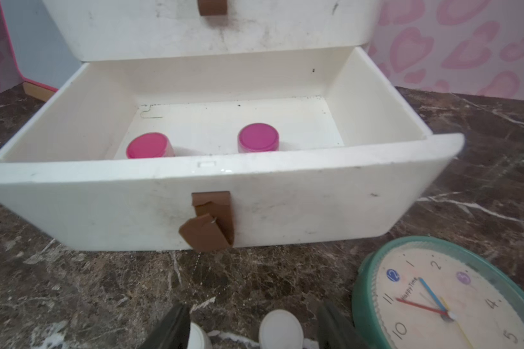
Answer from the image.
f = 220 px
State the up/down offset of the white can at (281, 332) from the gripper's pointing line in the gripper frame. 7.1 centimetres down
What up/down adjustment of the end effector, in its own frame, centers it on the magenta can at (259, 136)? 4.9 centimetres up
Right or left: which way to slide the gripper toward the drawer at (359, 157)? right
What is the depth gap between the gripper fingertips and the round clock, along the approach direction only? 4.2 centimetres
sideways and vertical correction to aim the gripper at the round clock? 14.9 centimetres to the right and 6.6 centimetres down
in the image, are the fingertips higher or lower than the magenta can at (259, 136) lower
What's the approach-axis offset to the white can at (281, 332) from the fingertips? 3.8 centimetres
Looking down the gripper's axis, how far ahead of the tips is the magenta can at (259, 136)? 10.6 centimetres
